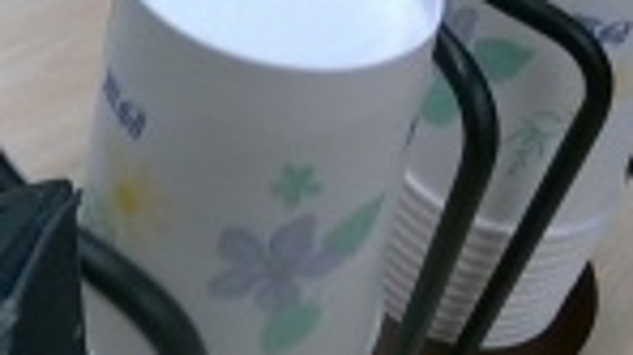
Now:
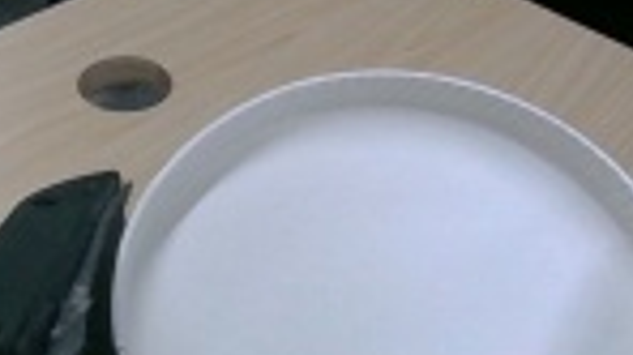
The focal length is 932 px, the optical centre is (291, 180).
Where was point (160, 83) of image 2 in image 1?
out of view
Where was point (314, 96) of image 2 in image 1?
moved
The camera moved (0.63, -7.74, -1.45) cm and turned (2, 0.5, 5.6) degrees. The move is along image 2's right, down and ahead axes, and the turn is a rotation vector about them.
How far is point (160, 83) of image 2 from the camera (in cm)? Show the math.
Same point in image 1: out of view, so can't triangulate
Estimated depth ~ 49.3 cm
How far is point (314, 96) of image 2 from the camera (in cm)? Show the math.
Same point in image 1: it moved, so can't triangulate
Estimated depth ~ 9.4 cm
